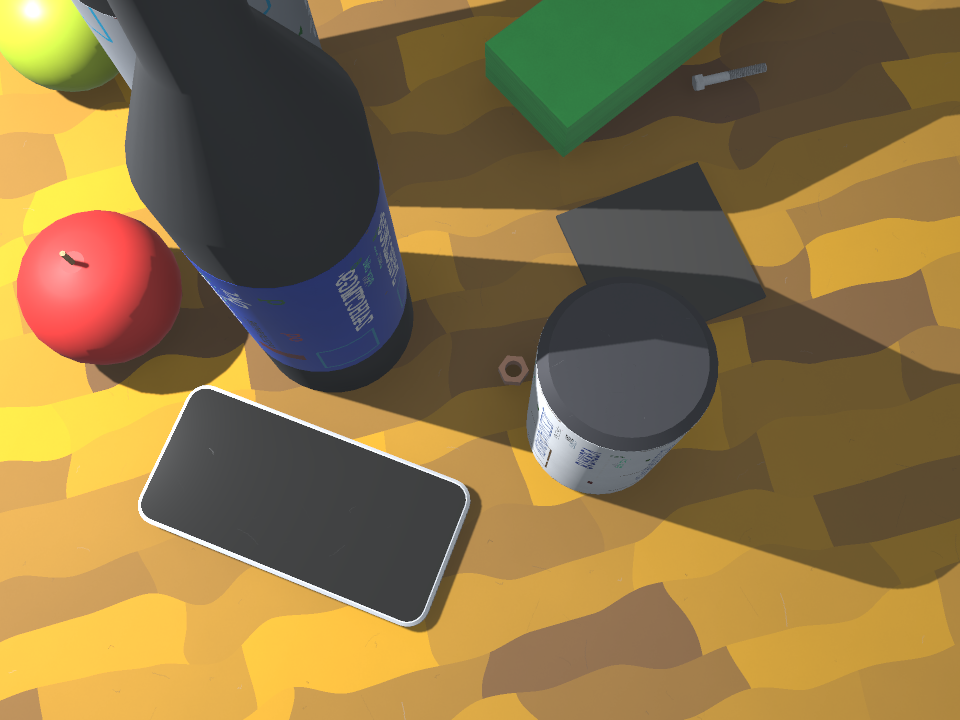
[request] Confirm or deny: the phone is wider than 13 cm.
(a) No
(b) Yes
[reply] a
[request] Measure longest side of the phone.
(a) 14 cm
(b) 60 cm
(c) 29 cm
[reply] a
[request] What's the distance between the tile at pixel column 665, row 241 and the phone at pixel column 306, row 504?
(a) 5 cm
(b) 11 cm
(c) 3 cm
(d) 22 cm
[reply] d
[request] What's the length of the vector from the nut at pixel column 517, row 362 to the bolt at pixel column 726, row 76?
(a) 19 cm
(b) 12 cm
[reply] a
